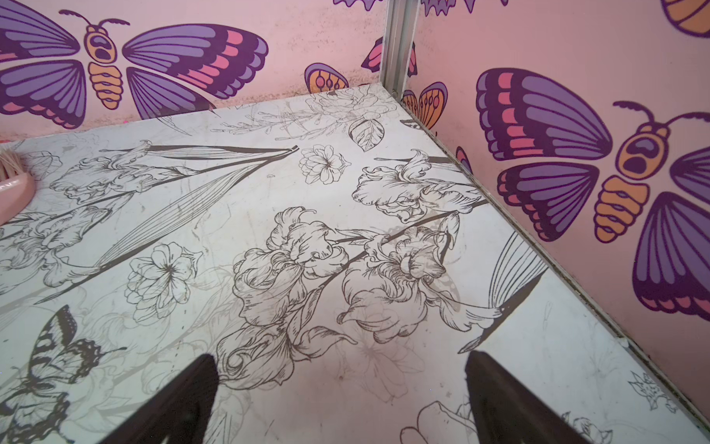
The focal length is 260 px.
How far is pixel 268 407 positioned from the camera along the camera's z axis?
0.480ft

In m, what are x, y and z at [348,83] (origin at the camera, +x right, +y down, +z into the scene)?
(-0.012, -0.212, 0.430)

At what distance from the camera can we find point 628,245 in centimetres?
21.7

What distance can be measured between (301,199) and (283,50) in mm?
242

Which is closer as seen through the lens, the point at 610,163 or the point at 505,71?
the point at 610,163

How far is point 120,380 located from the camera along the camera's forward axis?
150 millimetres

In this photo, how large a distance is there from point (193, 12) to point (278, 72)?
0.384 feet

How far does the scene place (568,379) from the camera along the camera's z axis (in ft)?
0.560

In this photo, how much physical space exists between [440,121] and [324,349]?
12.84 inches

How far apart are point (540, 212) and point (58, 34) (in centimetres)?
56.4

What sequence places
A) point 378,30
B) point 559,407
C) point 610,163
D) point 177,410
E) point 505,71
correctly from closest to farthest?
point 177,410, point 559,407, point 610,163, point 505,71, point 378,30

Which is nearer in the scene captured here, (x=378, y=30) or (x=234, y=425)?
(x=234, y=425)

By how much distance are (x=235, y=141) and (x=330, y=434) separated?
0.292 m

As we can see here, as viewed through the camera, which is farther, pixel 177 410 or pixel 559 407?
pixel 559 407

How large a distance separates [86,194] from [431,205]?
33.9 cm

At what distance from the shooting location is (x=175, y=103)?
0.365 m

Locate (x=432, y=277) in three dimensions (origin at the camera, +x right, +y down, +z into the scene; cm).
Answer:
(6.0, 4.0, 20.9)

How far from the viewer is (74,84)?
0.314 meters

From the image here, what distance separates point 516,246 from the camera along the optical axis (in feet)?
0.765

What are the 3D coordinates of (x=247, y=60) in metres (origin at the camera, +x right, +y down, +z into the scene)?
(-0.153, -0.212, 0.361)

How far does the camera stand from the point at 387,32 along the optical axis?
0.396 meters

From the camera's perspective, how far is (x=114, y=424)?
0.447 ft

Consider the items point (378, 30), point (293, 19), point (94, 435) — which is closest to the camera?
point (94, 435)
